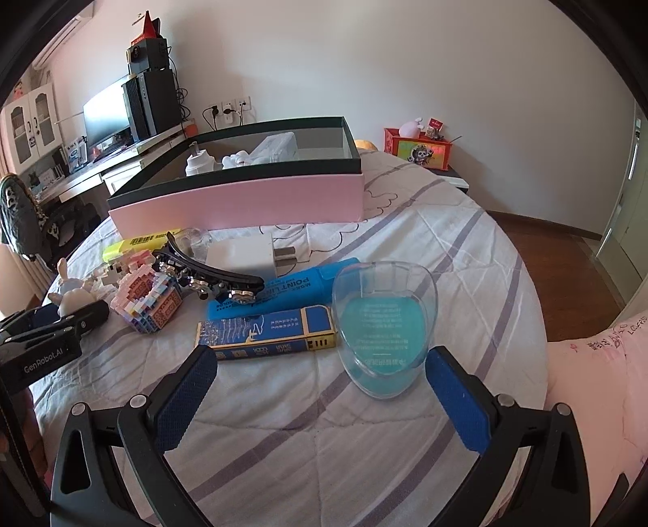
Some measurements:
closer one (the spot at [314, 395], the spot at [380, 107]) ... the spot at [314, 395]
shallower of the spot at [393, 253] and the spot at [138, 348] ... the spot at [138, 348]
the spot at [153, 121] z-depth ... 830 mm
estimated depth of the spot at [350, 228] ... 207 mm
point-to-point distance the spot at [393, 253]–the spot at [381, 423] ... 121 mm
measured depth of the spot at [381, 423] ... 98 mm
